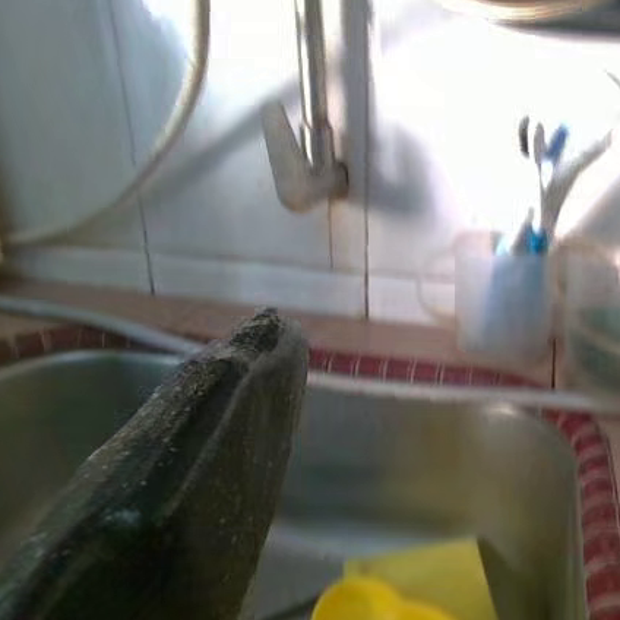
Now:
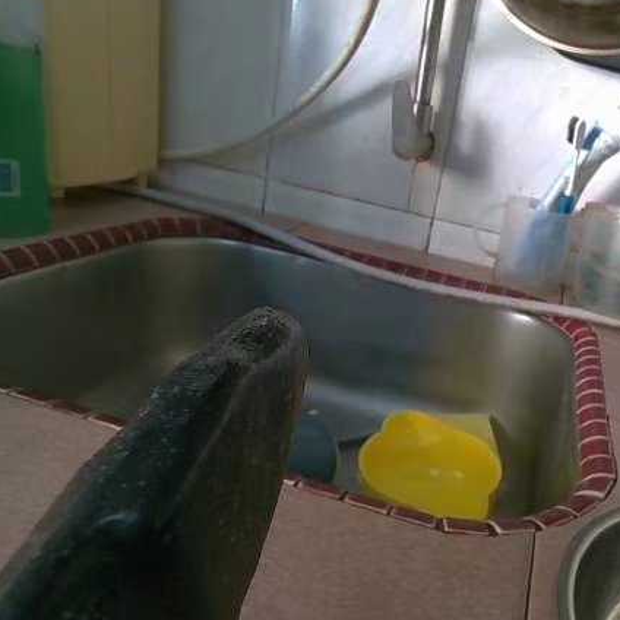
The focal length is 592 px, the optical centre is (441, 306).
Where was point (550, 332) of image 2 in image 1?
[541, 431]
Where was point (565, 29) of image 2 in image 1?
out of view
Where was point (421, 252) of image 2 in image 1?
[360, 320]
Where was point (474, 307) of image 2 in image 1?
[428, 410]
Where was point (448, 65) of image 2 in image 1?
[345, 62]
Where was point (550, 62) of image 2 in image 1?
[481, 37]
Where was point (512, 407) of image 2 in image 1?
[508, 524]
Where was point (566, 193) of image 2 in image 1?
[534, 228]
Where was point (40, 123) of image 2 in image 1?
out of view
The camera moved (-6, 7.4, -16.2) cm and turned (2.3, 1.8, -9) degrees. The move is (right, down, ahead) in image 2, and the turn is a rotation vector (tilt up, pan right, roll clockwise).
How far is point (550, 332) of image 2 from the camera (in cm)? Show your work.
Match in image 1: (541, 431)
Lens distortion: small
Corrected for the turn = (541, 431) rotated by (-2.3, -1.8, 9) degrees = (500, 468)
Parallax in y = 468 - 332 = 136 px
Pixels from centre = 468 - 306 = 162 px
Depth = (focal length * move down - pixels from centre * move ahead) / parallax = (592 * 7.4 - 162 * (-16.2)) / 136 = (4380.8 - (-2624.4)) / 136 = 7005.2 / 136 = 51.5 cm
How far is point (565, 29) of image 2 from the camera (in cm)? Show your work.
Match in image 1: out of view, so can't triangulate
Depth ~ 50.2 cm
